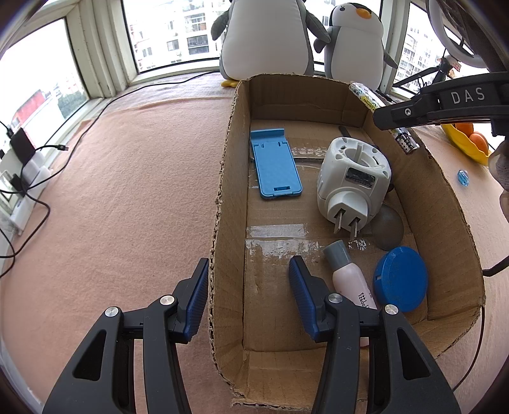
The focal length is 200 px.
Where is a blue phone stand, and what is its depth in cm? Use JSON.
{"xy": [274, 167], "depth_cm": 17.1}
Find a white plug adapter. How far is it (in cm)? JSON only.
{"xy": [353, 185], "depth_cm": 11.6}
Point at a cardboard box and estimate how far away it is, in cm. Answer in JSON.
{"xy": [224, 197], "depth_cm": 9.5}
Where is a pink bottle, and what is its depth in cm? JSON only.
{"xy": [350, 280], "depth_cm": 10.2}
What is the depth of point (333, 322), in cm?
6.5
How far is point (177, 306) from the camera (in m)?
0.07
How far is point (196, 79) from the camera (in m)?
0.36
